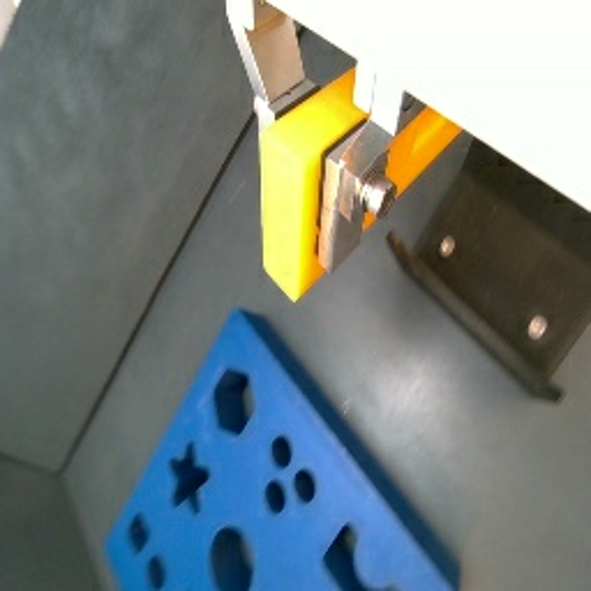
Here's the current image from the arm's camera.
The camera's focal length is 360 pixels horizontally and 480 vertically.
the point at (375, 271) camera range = 12.6 inches
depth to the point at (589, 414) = 9.6 inches
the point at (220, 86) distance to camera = 14.8 inches
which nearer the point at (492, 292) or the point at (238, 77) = the point at (492, 292)
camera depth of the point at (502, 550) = 10.1 inches
